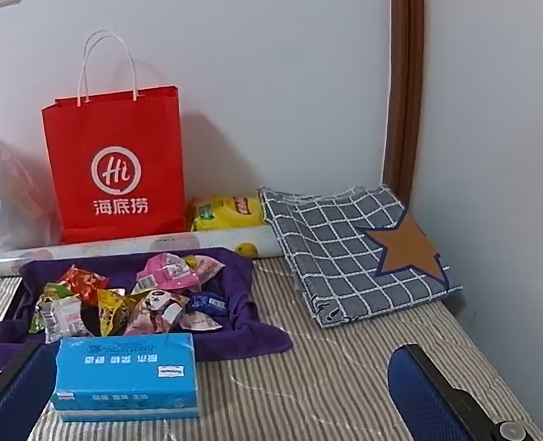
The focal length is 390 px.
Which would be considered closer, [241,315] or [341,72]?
[241,315]

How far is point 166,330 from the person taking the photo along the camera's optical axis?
1.482 ft

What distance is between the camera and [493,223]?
0.582m

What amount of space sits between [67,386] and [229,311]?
0.237 metres

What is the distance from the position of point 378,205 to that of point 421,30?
37.4cm

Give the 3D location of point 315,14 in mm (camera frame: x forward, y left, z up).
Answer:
(691, -95, 402)

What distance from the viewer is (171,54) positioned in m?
0.660

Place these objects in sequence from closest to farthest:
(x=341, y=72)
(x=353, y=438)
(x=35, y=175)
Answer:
1. (x=353, y=438)
2. (x=35, y=175)
3. (x=341, y=72)

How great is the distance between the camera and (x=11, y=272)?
1.828ft

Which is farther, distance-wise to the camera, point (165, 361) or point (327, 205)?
point (327, 205)

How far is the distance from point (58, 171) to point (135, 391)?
16.22 inches

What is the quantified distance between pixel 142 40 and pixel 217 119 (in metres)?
0.209

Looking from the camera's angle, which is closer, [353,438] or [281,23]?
[353,438]

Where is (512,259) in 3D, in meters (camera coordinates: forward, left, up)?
(0.539, -0.386, -0.058)

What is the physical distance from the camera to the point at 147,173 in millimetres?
612

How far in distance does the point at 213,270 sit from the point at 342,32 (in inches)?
20.85

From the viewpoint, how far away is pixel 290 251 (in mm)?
588

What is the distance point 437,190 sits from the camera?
2.445 ft

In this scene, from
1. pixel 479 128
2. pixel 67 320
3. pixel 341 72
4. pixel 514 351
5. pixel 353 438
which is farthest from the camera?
pixel 341 72

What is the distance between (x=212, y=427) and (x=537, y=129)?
573 millimetres

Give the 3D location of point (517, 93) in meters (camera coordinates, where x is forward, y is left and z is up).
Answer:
(0.488, -0.379, 0.191)

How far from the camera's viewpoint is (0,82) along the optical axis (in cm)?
58.2

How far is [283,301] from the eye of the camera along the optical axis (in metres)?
0.571
